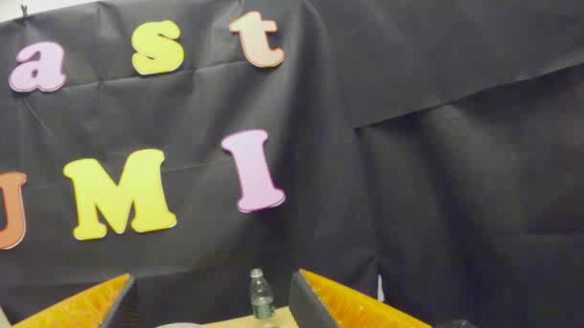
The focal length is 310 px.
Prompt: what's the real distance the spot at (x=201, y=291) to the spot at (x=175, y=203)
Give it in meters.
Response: 0.348 m

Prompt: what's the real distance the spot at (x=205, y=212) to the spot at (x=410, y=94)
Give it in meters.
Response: 0.794 m

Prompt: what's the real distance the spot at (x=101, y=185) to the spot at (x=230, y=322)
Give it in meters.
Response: 0.647 m

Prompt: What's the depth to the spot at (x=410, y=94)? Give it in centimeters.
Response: 92.3 cm

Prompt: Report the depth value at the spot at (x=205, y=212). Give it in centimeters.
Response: 94.7 cm

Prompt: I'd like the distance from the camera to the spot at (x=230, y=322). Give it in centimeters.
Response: 79.9 cm

